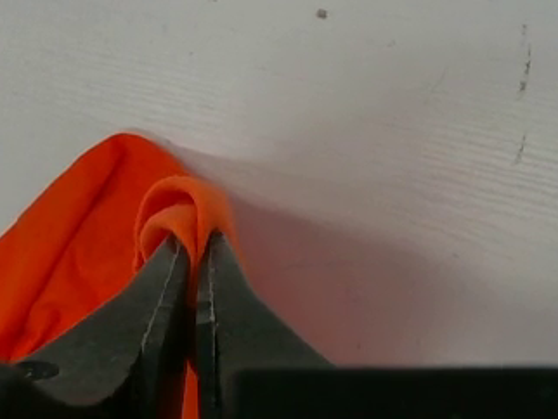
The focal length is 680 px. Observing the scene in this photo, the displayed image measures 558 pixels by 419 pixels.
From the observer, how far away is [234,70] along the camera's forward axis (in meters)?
0.396

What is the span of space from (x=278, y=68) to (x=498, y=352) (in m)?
0.189

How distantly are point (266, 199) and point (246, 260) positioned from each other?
1.43 inches

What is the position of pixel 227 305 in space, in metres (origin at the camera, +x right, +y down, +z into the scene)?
(-0.008, 0.014, 0.100)

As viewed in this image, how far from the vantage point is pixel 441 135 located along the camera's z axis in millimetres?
351

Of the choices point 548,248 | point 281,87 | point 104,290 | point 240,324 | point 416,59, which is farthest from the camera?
point 104,290

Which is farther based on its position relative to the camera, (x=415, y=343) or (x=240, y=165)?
(x=240, y=165)

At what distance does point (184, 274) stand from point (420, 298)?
0.253 metres

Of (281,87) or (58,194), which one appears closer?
(281,87)

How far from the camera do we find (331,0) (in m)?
0.375

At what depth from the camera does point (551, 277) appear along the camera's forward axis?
0.331 meters

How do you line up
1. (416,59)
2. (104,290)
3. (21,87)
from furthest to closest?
(21,87) > (104,290) > (416,59)

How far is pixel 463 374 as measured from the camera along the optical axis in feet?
0.113

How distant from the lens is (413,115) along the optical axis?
0.357 metres

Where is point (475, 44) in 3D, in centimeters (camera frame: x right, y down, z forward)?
(9.9, -8.4, 34.6)

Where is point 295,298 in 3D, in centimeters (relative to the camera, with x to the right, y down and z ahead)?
(0.8, 4.8, 37.8)

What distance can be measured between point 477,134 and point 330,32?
3.84 inches

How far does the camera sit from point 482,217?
0.343 m

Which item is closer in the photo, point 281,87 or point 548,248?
point 548,248

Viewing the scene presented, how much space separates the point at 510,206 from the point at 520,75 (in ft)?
0.212

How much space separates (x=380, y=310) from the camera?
0.360 metres

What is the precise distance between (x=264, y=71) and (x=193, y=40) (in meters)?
0.053

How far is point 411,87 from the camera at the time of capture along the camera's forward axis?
35.7 cm
